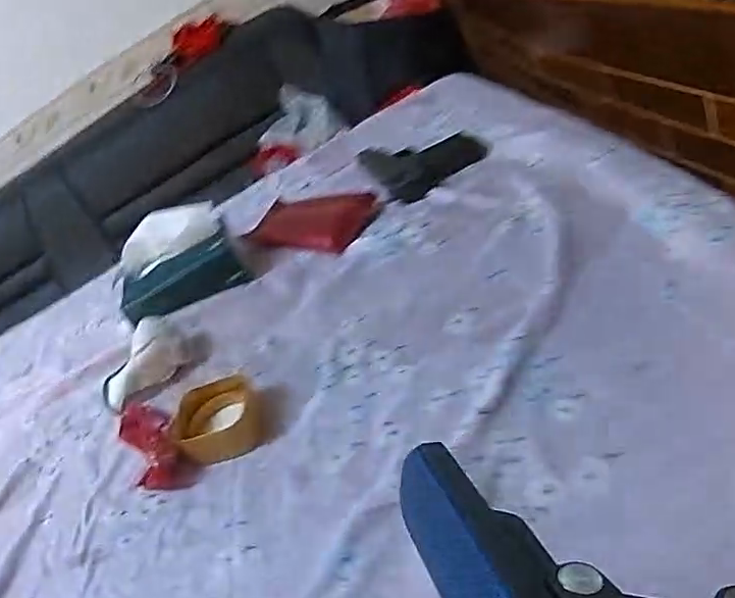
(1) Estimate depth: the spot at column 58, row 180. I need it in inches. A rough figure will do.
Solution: Approximately 63 in.
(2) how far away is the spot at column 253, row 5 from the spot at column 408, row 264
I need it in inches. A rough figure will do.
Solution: Looks like 57 in.
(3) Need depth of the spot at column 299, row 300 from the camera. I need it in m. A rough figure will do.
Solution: About 0.59 m.
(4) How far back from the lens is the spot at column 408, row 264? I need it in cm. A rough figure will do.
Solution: Somewhere near 56 cm.
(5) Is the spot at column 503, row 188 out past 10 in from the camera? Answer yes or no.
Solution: Yes.
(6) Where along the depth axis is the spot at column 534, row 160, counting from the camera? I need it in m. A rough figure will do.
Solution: The spot at column 534, row 160 sits about 0.59 m away.
